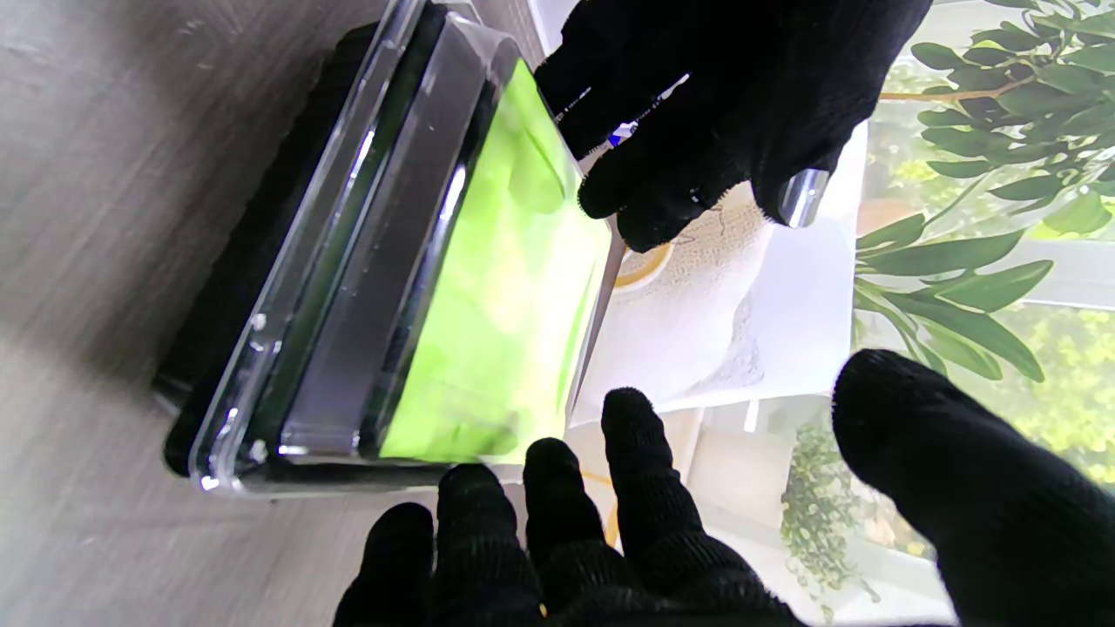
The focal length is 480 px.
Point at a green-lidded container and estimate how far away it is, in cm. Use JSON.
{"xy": [373, 364], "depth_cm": 12.7}
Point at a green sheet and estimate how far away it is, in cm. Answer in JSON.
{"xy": [493, 367], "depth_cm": 17.3}
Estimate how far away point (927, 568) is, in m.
0.273
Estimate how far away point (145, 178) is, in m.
0.118
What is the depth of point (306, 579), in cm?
19.1
